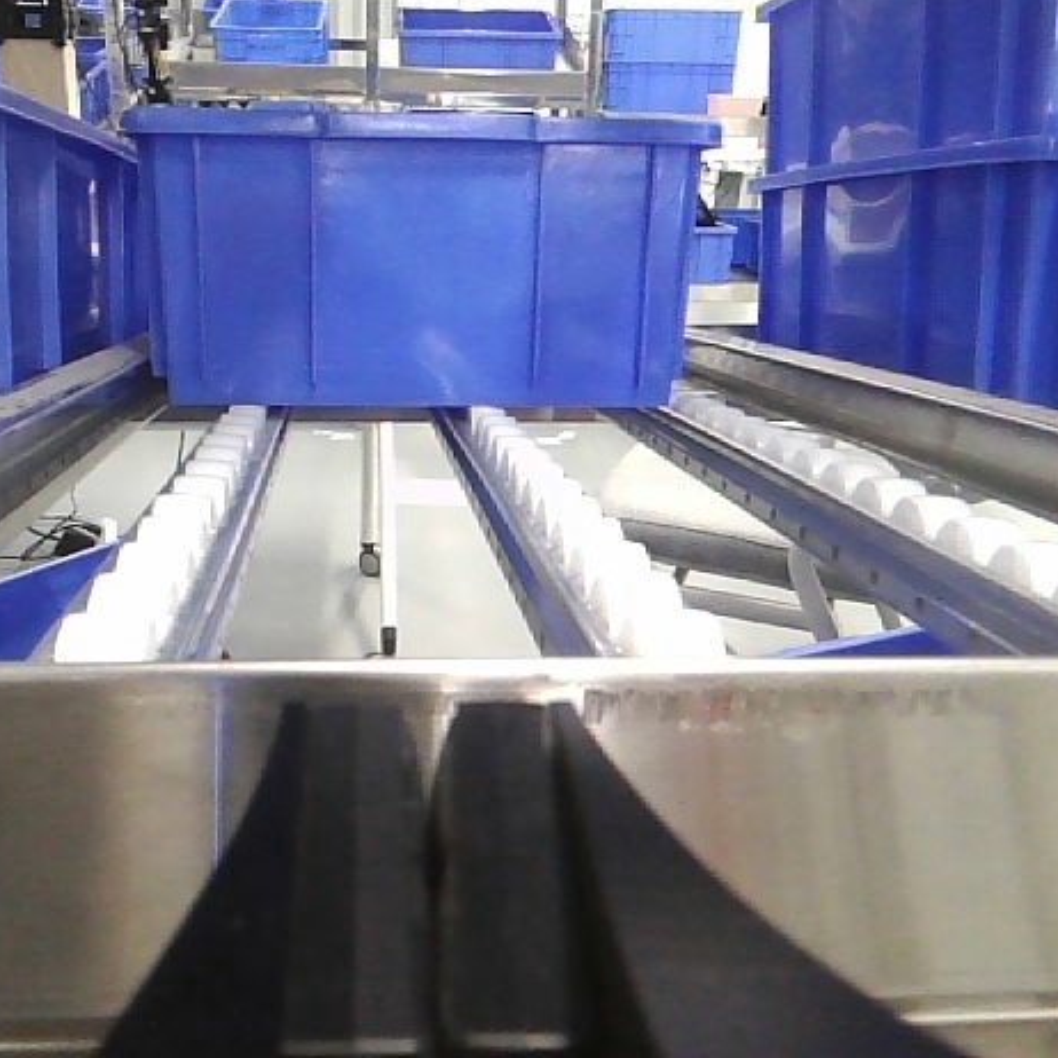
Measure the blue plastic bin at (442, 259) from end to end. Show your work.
Real size ≈ 32.9 cm
Endpoints: (147, 253), (685, 265)
Size in the image = √((685 − 147)² + (265 − 253)²) = 538 px
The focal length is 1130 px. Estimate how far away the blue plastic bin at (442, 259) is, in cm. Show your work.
Distance from the camera = focal length × real size ÷ size in the image = 1130 × 32.9 ÷ 538 = 69.1 cm
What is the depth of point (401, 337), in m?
0.694
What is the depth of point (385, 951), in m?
0.072
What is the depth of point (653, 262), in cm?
70.4
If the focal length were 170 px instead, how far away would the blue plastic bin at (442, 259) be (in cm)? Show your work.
Distance from the camera = focal length × real size ÷ size in the image = 170 × 32.9 ÷ 538 = 10.4 cm
